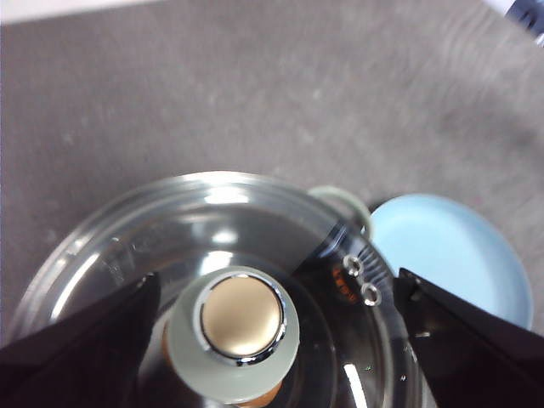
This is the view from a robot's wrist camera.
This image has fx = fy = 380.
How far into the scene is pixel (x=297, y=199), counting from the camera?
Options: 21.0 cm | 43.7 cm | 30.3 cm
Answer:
30.3 cm
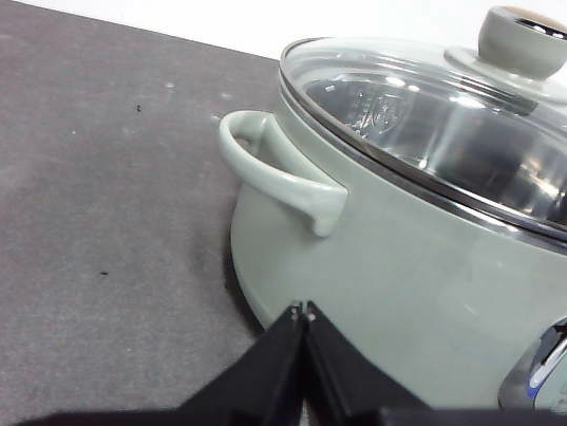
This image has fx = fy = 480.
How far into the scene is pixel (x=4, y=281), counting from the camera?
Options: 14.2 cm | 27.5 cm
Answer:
27.5 cm
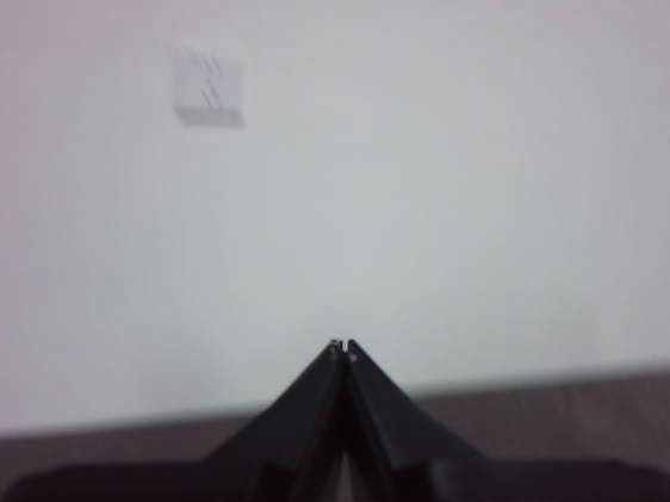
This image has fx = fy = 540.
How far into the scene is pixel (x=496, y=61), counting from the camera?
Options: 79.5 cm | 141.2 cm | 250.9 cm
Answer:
79.5 cm
